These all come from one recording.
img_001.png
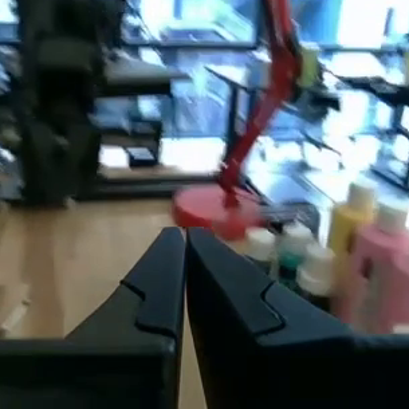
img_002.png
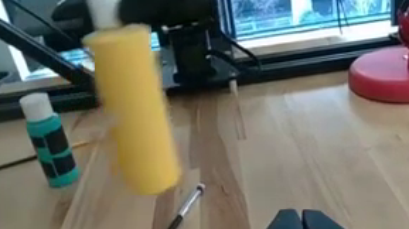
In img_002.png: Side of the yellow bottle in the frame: left.
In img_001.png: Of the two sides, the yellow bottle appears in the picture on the right.
